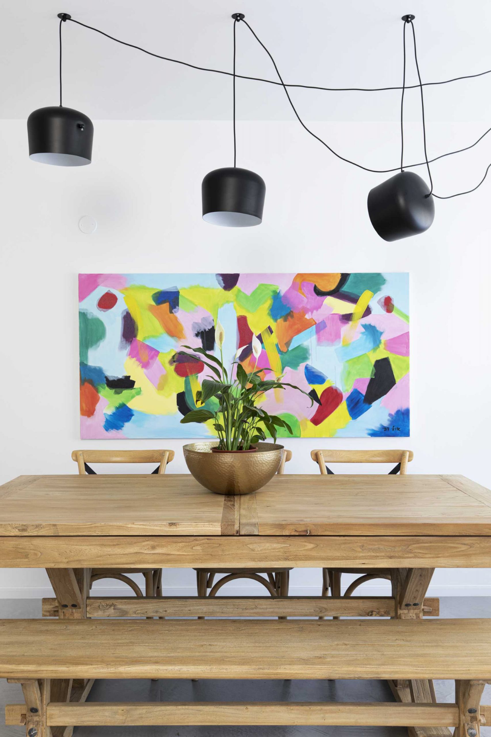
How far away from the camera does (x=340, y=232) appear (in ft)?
11.4

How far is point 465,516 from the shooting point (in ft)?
5.83

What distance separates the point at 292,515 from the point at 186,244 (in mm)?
2164

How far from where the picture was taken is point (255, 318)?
11.3ft

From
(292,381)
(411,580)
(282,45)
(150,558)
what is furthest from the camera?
(292,381)

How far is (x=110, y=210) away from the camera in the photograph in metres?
3.47

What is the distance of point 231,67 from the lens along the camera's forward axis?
283 centimetres

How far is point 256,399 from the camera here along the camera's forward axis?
3.40 metres

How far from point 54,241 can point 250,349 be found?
143 cm

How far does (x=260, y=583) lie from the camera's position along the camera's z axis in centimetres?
333

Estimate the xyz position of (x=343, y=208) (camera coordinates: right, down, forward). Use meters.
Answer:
(0.63, -1.03, 3.49)

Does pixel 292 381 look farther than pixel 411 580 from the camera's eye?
Yes

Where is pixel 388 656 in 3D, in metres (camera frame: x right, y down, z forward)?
(0.43, 0.86, 1.63)

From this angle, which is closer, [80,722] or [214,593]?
[80,722]

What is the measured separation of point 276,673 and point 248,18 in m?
2.56

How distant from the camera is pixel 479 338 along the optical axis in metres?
3.48

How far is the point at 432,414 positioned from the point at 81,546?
2.48 meters

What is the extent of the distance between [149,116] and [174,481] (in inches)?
90.8

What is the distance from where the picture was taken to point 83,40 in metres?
2.56

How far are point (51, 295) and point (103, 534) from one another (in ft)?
7.07

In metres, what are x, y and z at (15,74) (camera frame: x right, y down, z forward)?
(-1.21, -1.56, 2.87)

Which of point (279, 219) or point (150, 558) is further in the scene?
point (279, 219)

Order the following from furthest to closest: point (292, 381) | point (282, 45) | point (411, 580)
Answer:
point (292, 381)
point (282, 45)
point (411, 580)
